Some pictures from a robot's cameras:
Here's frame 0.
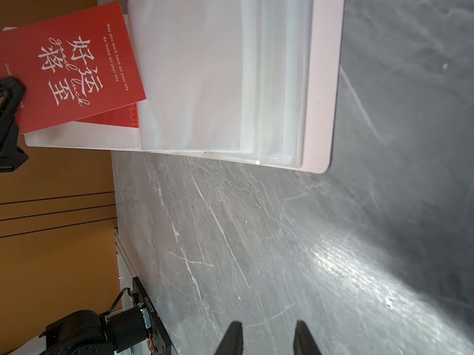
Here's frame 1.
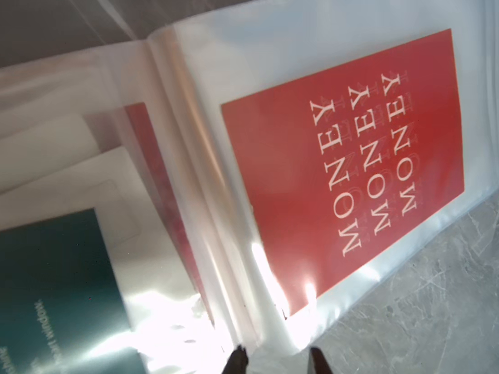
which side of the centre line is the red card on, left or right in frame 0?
left
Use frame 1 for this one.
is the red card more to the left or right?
right
